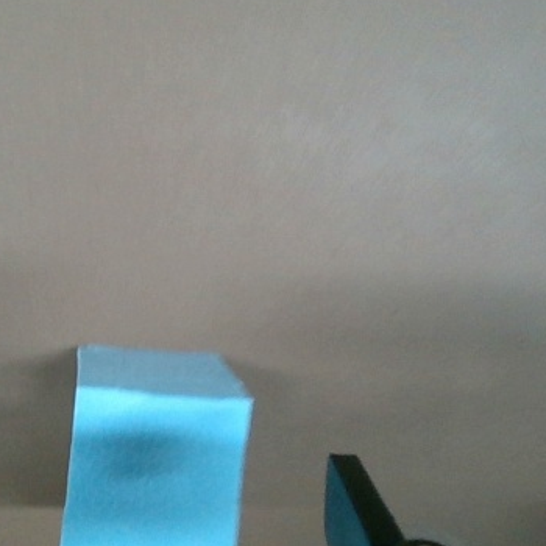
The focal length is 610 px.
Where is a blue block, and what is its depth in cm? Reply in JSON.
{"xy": [163, 418], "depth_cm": 18.2}
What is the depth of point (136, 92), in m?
0.23
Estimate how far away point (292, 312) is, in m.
0.25
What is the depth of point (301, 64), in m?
0.24
